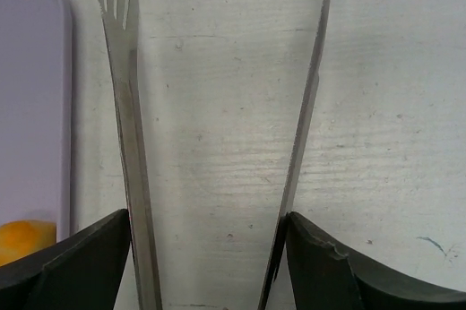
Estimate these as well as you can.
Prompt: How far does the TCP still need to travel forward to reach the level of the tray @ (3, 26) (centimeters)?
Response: around 10.7 cm

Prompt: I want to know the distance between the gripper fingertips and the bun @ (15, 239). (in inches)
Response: around 3.5 in

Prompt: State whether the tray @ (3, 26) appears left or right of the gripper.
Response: left

